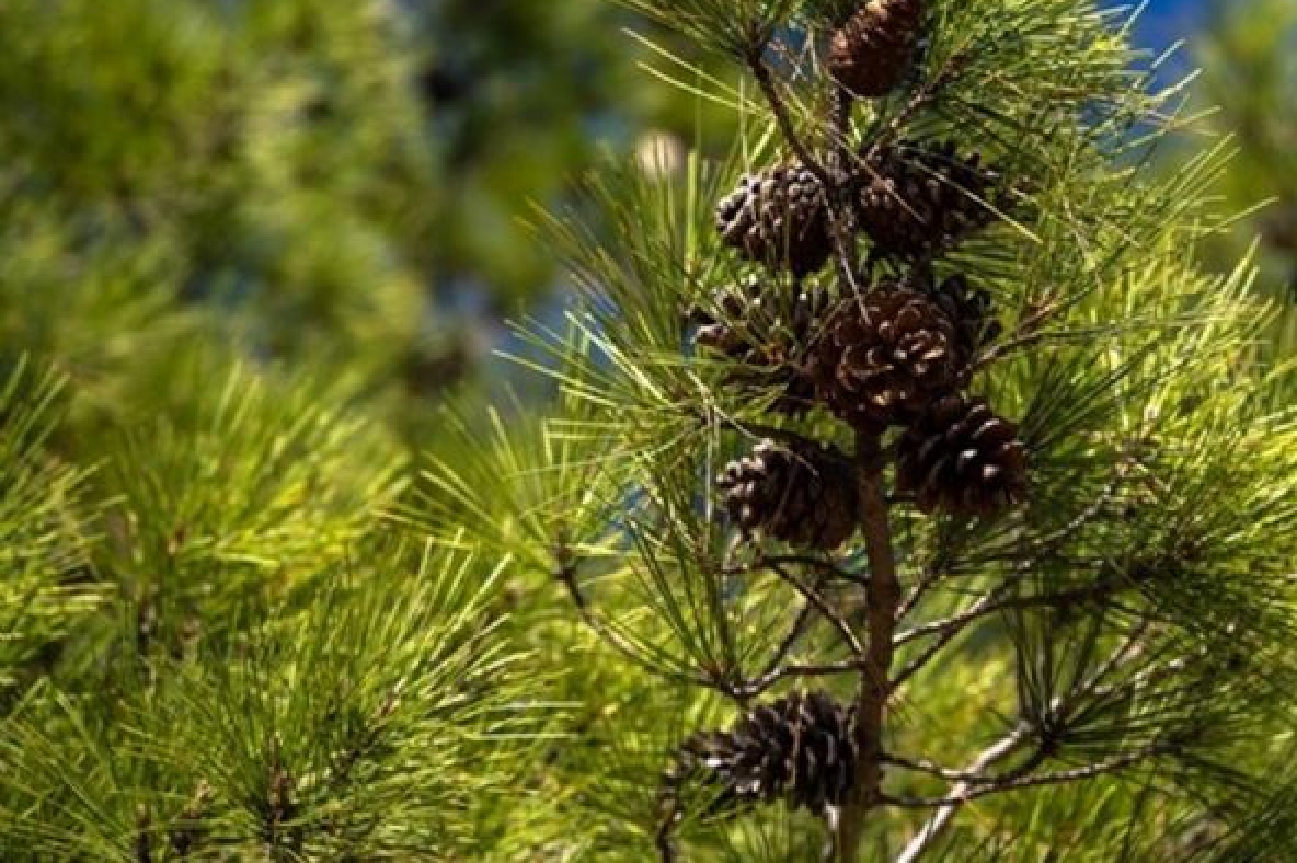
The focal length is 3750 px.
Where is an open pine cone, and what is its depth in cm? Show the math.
Position in the image: (781, 754)
Opposite edges: (682, 765), (853, 745)
Size in the image = sqrt((853 - 682)^2 + (765 - 745)^2) = 172 px
Real size ≈ 7.4 cm
Depth = focal length * real size / size in the image = 3750 * 7.4 / 172 = 161.3 cm
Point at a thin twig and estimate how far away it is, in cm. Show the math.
Position in the image: (1030, 780)
Opposite edges: (884, 802), (1168, 748)
Size in the image = sqrt((1168 - 884)^2 + (802 - 748)^2) = 289 px
Real size ≈ 12.7 cm
Depth = focal length * real size / size in the image = 3750 * 12.7 / 289 = 164.8 cm
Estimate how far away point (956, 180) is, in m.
1.576
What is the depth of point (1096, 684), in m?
1.665
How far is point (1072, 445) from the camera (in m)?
1.629
